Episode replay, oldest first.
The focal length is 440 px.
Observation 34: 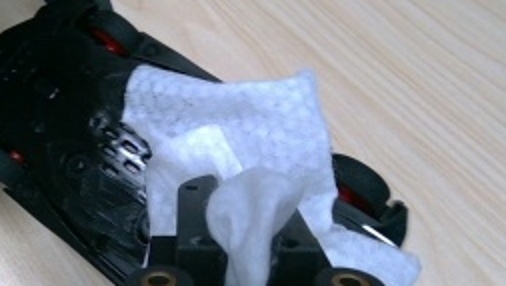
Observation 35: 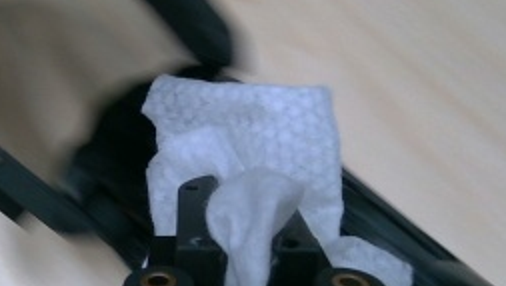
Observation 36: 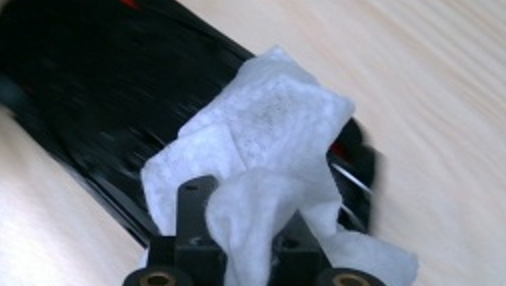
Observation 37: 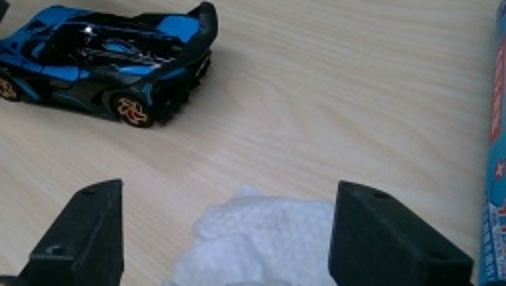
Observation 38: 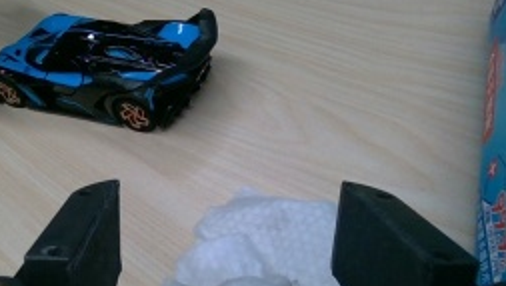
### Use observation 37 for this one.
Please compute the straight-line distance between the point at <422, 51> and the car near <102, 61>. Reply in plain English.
Roughly 7 inches.

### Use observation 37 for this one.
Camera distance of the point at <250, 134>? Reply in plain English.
8 inches from the camera.

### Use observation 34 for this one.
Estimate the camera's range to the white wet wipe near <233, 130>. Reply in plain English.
The white wet wipe near <233, 130> sits about 4 inches away.

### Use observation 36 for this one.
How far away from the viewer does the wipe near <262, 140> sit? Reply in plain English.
4 inches or so.

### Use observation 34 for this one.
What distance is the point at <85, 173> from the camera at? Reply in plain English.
5 inches or so.

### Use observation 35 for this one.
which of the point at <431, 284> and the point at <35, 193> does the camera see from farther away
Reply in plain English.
the point at <35, 193>

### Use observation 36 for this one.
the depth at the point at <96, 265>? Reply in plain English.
It's 6 inches away.

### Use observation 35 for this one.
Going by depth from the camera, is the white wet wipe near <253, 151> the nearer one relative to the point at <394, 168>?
yes

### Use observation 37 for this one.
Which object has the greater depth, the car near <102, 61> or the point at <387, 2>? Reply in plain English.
The point at <387, 2> is farther.

